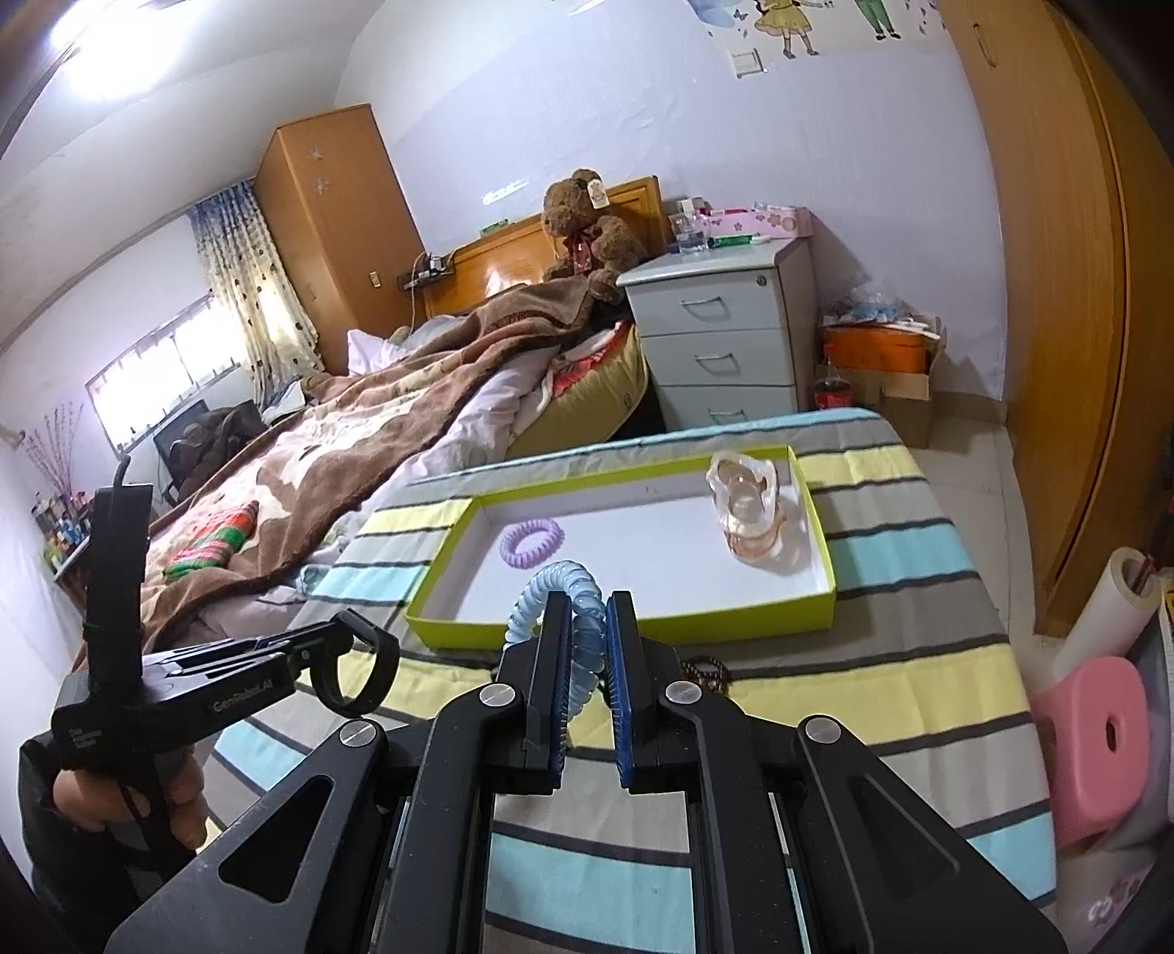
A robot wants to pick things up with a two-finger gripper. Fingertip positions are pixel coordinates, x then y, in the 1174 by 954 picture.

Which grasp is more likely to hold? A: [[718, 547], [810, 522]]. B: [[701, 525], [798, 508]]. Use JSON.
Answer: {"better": "B", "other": "blocked"}

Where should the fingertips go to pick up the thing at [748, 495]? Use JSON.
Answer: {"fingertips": [[702, 519], [791, 498]]}

